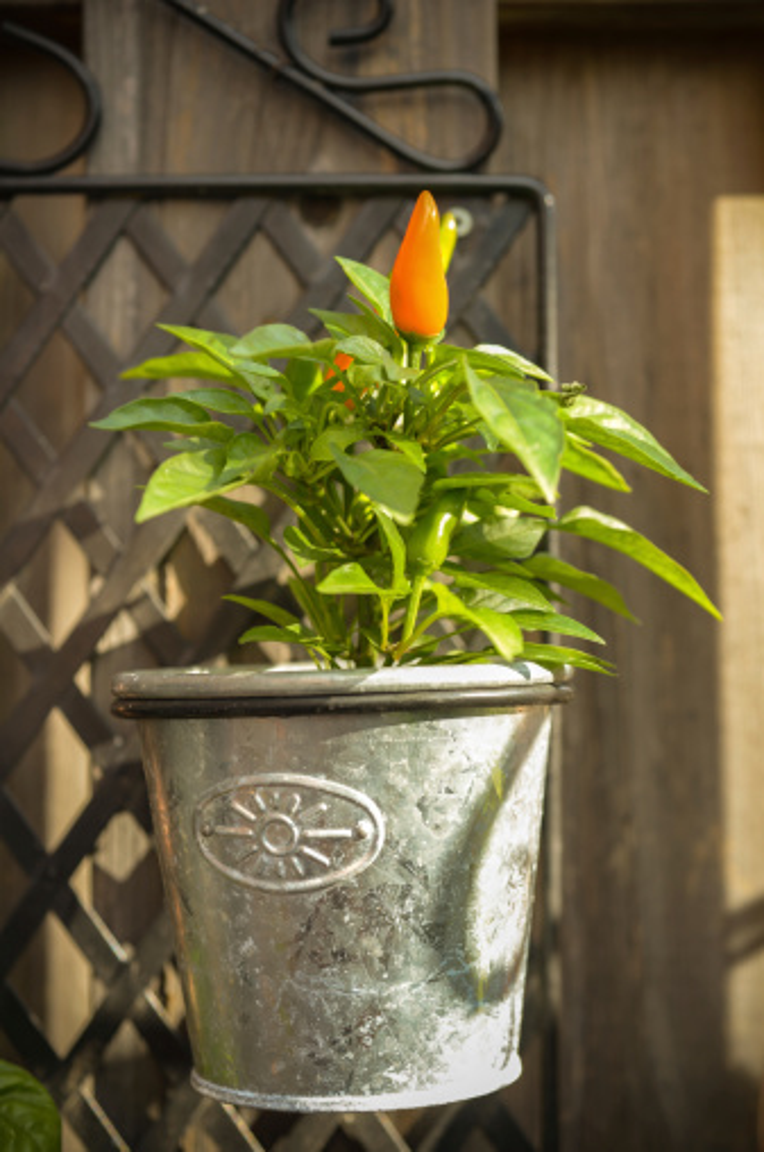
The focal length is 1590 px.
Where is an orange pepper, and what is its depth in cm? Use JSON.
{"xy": [420, 275], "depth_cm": 51.4}
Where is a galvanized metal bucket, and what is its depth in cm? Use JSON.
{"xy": [350, 874], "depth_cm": 51.2}
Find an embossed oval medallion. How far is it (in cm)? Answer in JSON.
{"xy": [289, 831], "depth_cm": 51.1}
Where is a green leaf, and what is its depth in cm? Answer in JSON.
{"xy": [635, 549], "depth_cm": 56.3}
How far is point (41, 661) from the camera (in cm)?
67.3
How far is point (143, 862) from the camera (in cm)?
68.8
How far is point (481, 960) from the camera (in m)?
0.528
